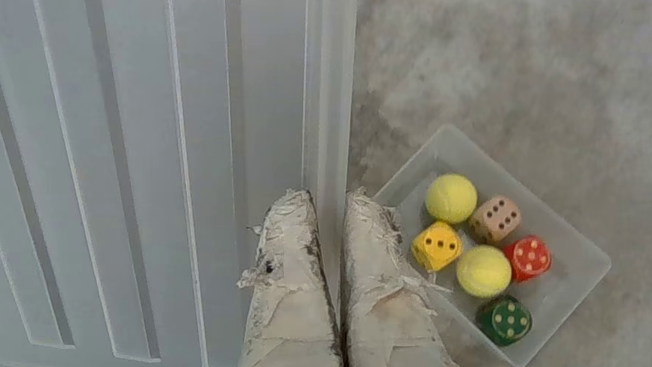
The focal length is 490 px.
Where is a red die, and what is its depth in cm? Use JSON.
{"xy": [527, 253], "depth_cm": 58.3}
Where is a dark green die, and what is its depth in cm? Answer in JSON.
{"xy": [504, 318], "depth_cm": 57.2}
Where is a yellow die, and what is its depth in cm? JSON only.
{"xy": [438, 247], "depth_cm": 59.5}
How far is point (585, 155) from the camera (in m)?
0.660
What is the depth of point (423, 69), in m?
0.693
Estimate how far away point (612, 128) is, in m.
0.664
